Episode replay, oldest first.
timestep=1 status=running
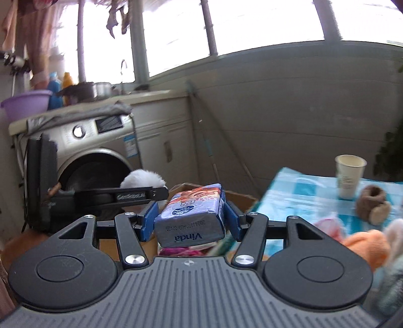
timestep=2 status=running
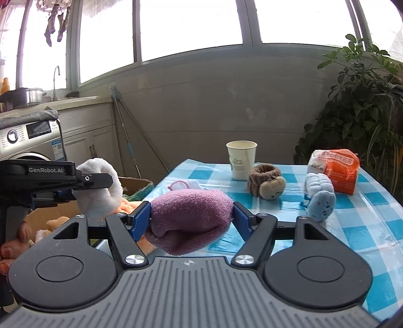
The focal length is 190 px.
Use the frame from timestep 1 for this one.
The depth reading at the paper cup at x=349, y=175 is 277 mm.
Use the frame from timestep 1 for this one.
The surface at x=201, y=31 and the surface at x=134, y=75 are 803 mm apart.
